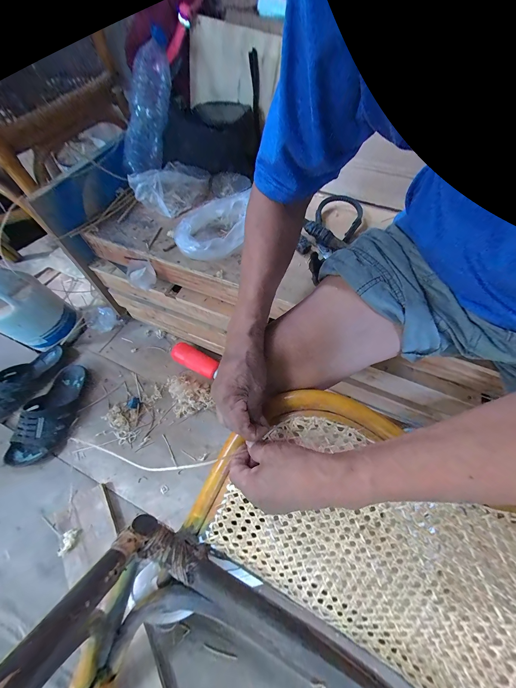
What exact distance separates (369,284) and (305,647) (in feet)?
1.434

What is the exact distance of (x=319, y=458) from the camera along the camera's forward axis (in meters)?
0.220

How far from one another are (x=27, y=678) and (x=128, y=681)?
0.347m

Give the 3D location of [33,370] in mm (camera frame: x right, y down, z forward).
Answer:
(-600, 70, 639)

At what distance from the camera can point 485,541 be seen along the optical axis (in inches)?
10.41

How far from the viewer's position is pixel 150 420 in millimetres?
604

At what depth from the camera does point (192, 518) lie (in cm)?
33.7

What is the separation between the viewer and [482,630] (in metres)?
0.247

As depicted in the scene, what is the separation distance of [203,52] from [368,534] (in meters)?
0.996

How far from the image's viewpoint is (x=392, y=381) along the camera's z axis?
449 millimetres

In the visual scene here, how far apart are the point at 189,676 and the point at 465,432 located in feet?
1.978

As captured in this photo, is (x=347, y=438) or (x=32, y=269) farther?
(x=32, y=269)

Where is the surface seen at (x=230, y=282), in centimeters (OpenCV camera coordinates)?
(-5.2, -11.5, 44.2)

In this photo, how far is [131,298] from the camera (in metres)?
0.599

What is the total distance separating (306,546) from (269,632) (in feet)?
0.337

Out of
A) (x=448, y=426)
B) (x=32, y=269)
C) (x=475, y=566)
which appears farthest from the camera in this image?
(x=32, y=269)

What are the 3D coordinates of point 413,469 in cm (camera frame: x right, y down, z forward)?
(12.1, 9.8, 18.6)

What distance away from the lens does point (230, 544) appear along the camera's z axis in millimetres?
323

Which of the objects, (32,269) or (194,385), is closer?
(194,385)

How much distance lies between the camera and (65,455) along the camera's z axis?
56.2 centimetres

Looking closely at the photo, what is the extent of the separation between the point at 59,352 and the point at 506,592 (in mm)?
941

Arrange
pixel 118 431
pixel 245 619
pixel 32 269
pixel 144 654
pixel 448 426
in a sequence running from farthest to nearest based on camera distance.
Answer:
1. pixel 32 269
2. pixel 118 431
3. pixel 144 654
4. pixel 245 619
5. pixel 448 426

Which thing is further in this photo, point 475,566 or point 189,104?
point 189,104
